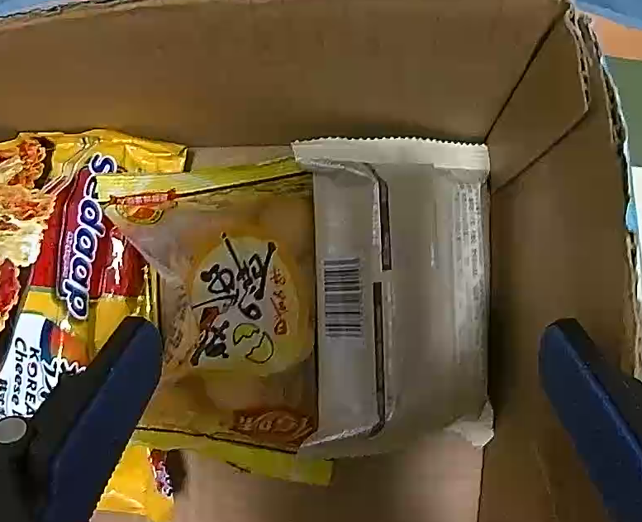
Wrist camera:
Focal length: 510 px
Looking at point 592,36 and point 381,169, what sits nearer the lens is point 592,36.
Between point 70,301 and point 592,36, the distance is 19.4 centimetres.
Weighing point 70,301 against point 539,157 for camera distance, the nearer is point 539,157.
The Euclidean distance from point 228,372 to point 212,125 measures 9.0 centimetres.
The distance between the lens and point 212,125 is 18.2 centimetres.
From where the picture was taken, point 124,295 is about 19.0 centimetres away.
